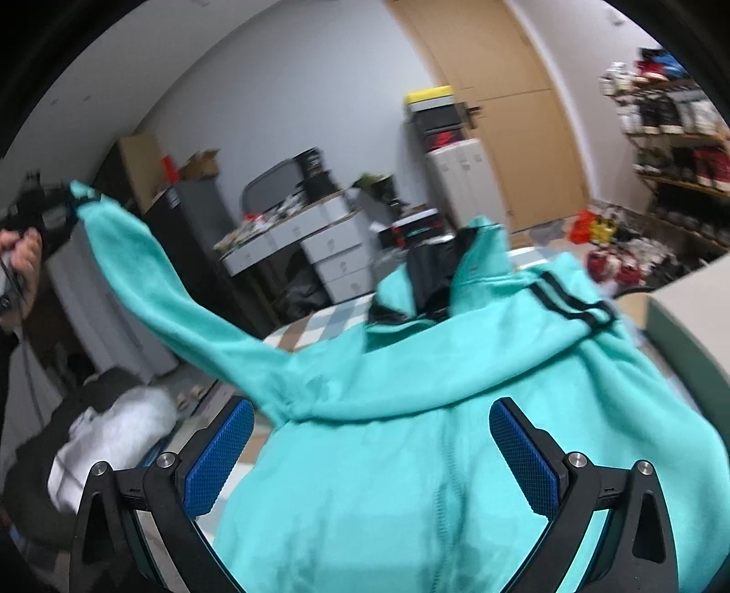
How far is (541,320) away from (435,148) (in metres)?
1.471

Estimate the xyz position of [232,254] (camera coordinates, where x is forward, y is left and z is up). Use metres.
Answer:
(1.821, 1.018, 0.446)

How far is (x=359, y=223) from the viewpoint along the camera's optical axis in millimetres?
1712

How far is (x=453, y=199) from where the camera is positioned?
1.433 meters

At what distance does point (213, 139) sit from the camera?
179.1cm

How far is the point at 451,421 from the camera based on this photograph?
10.75 inches

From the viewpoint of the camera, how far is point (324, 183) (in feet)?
5.229

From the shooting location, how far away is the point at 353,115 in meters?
1.658

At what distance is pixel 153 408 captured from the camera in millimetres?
373

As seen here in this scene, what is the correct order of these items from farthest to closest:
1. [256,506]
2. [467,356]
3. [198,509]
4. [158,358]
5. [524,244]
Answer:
[158,358], [524,244], [467,356], [256,506], [198,509]

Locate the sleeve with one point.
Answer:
(183,297)

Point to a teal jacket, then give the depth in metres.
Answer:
[411, 456], 0.258 metres

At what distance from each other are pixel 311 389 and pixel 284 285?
1886 millimetres

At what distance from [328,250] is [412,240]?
22.63 inches

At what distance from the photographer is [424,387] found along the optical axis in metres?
0.321

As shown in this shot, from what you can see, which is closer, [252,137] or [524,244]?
[524,244]

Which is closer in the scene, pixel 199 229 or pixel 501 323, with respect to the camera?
pixel 501 323

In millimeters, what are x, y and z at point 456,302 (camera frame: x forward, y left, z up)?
(431, -128, 22)

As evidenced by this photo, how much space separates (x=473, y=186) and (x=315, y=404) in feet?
4.794
